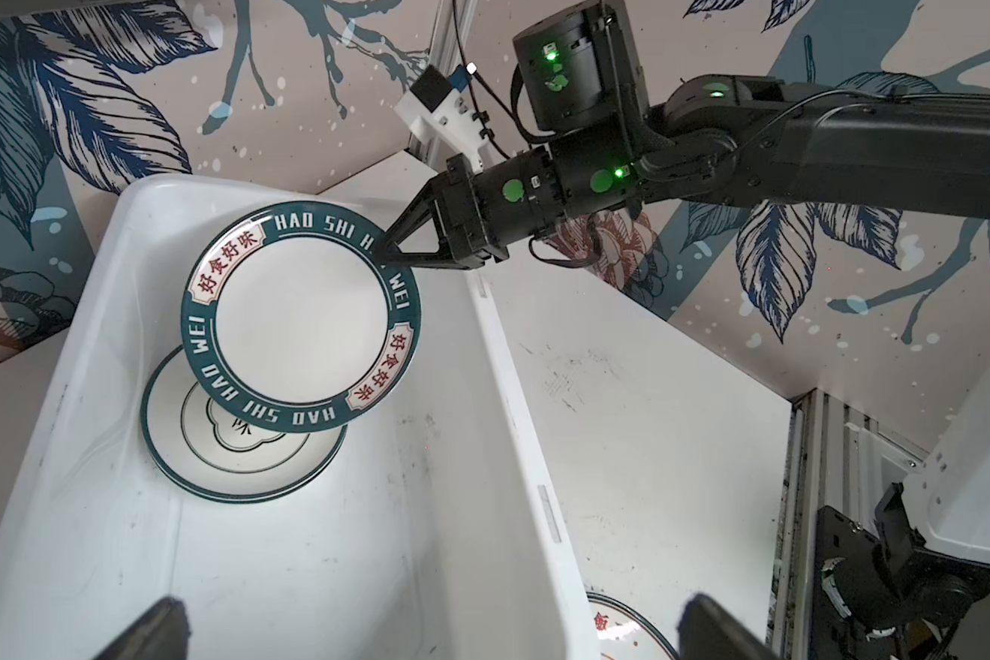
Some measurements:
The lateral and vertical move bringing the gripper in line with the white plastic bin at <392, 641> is 0.027 metres left and 0.296 metres down.
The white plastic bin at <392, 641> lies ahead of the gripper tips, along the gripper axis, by 0.192 metres.
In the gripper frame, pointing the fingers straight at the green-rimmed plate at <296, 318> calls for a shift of 0.105 metres left and 0.091 metres down.
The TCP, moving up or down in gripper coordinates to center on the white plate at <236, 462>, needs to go 0.216 metres down.
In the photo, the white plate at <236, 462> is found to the left of the gripper.
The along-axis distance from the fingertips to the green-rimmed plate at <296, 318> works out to 0.313 metres.
